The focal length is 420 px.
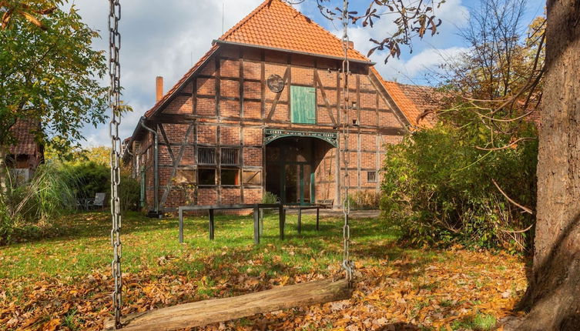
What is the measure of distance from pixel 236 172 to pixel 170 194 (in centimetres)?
262

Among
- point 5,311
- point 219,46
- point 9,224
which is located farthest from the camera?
point 219,46

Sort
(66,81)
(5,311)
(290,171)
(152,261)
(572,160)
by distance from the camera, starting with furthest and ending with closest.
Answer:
1. (290,171)
2. (66,81)
3. (152,261)
4. (5,311)
5. (572,160)

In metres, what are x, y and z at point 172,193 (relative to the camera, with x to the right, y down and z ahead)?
(-4.36, 1.04, 15.52)

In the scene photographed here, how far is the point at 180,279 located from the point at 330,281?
115 inches

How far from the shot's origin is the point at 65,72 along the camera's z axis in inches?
447

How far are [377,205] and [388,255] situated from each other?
1190 centimetres

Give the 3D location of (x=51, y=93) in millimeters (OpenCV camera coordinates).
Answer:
(-5726, -1727, 10070)

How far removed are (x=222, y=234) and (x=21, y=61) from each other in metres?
6.09

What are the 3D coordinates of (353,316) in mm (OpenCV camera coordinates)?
(588, 1409, 3908)

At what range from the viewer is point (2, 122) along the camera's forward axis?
31.3 ft

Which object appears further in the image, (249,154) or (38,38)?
(249,154)

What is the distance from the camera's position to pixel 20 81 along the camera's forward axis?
32.1ft

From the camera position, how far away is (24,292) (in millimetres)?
4758

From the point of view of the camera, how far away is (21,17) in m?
9.09

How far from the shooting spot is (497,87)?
37.2 ft

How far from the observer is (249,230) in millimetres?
10008

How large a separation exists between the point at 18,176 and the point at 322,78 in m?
11.8

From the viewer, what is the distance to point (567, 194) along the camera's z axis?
3.29 metres

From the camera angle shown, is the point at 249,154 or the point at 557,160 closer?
the point at 557,160

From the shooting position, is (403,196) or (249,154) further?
(249,154)

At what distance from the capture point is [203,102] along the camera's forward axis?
15.9m

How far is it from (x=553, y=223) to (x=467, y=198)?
3.23 m
